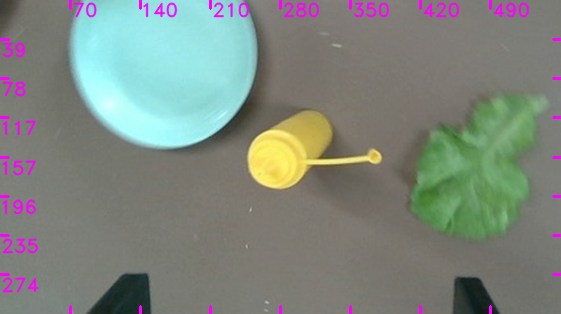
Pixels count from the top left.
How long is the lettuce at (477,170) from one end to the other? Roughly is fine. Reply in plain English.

About 6 inches.

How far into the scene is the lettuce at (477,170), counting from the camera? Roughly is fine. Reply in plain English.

Close to 20 inches.

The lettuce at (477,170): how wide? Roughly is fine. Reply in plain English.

I'd estimate 4 inches.

